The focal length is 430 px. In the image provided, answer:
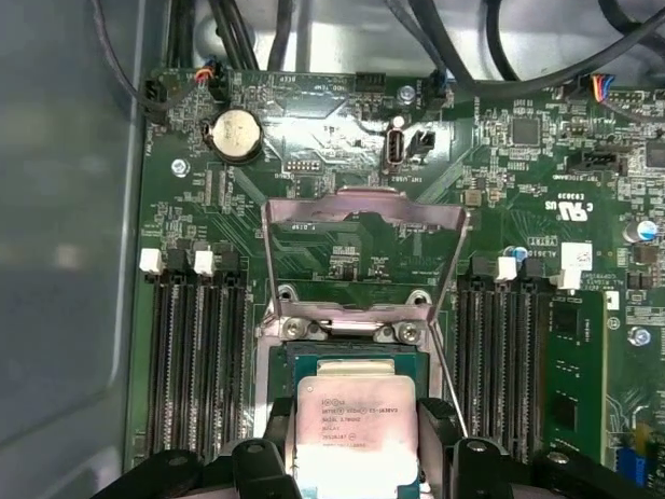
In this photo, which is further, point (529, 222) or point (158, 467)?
point (529, 222)

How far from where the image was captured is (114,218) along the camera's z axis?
165 millimetres

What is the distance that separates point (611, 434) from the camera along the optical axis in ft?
0.57

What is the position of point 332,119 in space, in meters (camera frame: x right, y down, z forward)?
(0.000, -0.056, 0.183)

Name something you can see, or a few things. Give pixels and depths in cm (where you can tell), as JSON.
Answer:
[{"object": "green card", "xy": [571, 376], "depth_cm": 15.5}, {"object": "coin battery", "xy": [235, 133], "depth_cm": 17.6}, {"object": "cpu cover", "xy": [361, 207]}]

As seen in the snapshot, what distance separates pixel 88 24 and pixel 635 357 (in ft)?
0.80

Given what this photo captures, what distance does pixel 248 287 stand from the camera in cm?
17.7

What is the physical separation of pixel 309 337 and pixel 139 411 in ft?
0.25

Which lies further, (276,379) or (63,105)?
(276,379)

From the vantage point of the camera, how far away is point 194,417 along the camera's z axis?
0.17m

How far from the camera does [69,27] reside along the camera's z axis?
0.13m

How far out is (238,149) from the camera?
17.5 centimetres

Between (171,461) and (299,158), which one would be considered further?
(299,158)

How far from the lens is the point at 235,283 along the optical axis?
16.9cm

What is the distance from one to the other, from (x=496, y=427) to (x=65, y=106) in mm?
194

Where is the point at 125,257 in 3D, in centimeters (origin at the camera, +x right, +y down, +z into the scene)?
(-8.4, 0.3, 17.2)

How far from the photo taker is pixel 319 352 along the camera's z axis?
161 millimetres

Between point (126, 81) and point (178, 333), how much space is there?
3.85 inches
